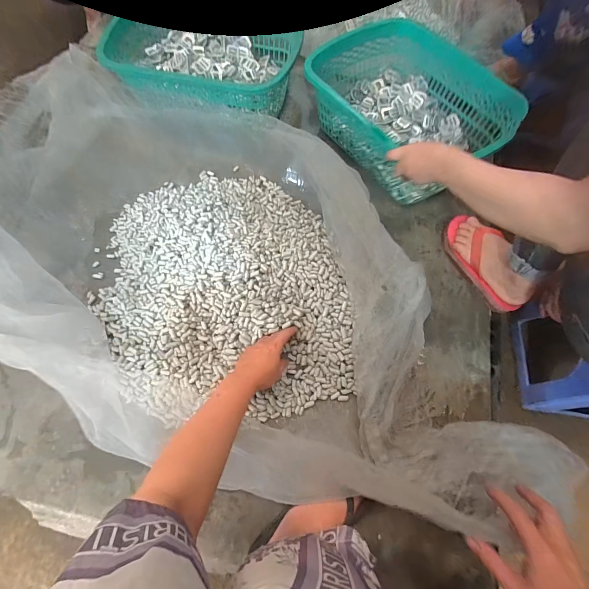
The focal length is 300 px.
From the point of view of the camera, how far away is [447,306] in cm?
64.2

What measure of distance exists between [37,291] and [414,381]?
0.720 m

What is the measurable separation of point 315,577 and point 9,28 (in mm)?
1992

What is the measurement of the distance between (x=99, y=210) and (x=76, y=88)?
328 mm

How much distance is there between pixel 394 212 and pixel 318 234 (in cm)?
20.4

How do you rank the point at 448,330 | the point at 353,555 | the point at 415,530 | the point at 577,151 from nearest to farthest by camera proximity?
the point at 353,555 → the point at 577,151 → the point at 415,530 → the point at 448,330

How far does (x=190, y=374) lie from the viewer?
0.564 metres

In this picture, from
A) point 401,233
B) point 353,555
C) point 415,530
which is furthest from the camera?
point 401,233

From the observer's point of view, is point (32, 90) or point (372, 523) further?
point (32, 90)

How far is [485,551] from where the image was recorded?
13.22 inches

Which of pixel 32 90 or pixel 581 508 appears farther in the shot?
pixel 32 90

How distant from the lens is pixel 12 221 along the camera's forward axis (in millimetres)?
677

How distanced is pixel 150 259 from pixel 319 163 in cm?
42.7

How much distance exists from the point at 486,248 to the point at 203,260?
0.577 m

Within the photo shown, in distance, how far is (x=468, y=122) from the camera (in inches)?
29.34

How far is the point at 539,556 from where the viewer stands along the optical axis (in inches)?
11.88

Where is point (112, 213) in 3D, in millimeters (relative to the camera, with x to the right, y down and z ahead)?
(-433, -194, 725)

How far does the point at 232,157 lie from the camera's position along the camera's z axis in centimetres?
81.9

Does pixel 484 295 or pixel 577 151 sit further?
pixel 484 295

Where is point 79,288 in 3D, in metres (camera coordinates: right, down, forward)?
(-0.458, -0.013, 0.645)

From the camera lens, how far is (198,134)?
79.0 cm

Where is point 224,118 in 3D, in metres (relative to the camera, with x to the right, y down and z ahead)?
(-0.177, -0.446, 0.772)

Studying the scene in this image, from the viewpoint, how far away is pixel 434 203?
0.747 m
